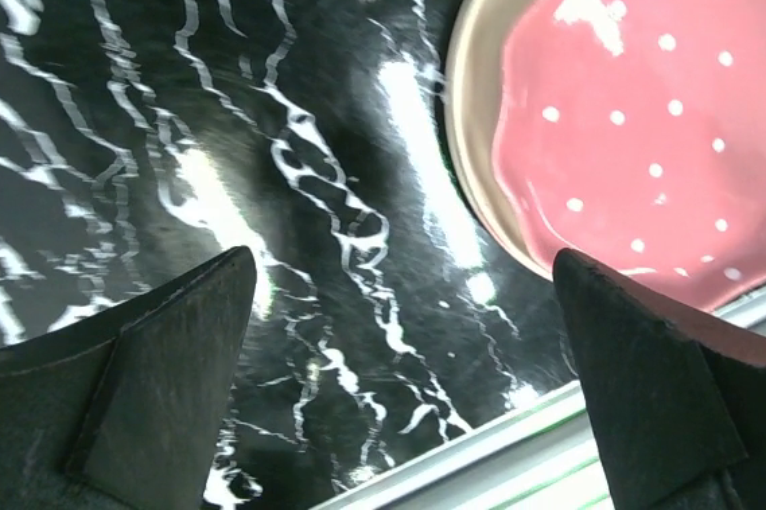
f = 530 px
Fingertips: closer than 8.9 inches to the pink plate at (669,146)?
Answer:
yes
